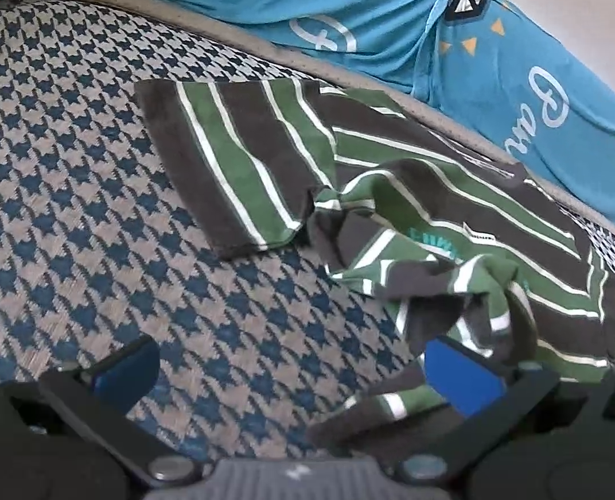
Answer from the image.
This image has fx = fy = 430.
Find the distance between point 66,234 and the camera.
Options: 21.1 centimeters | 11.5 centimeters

21.1 centimeters

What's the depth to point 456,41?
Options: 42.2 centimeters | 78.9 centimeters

42.2 centimeters

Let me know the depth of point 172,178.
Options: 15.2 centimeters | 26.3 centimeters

26.3 centimeters

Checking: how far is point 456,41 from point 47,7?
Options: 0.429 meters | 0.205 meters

0.429 meters

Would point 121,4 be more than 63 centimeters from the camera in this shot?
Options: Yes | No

No

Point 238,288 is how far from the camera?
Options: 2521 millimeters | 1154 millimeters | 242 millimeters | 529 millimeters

242 millimeters

